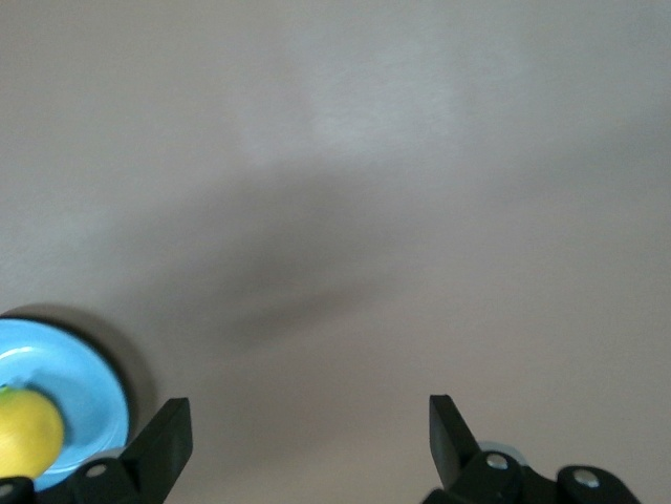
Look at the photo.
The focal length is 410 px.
<question>Compare the spot at pixel (168, 434) with the lemon near (24, 431): which one is closer to the camera?</question>
<answer>spot at pixel (168, 434)</answer>
<question>closer to camera: the spot at pixel (231, 26) or the blue plate near (68, 369)?</question>
<answer>spot at pixel (231, 26)</answer>
<question>Estimate depth: the spot at pixel (656, 147). I need it in cm.</question>
<answer>37.5</answer>
<question>How far is the spot at pixel (611, 45) from me, looking through this camera? I need it in cm.</question>
<answer>35.4</answer>
